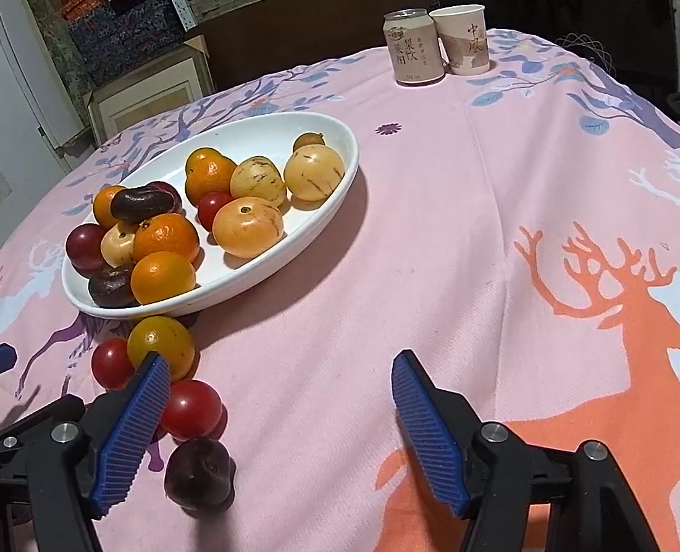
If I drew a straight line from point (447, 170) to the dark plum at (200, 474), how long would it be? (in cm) approx 24.9 cm
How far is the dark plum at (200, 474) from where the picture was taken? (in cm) 12.5 cm or so.
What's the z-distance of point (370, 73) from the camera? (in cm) Roughly 48.4 cm from the viewpoint.
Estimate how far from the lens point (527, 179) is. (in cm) Close to 22.4 cm.
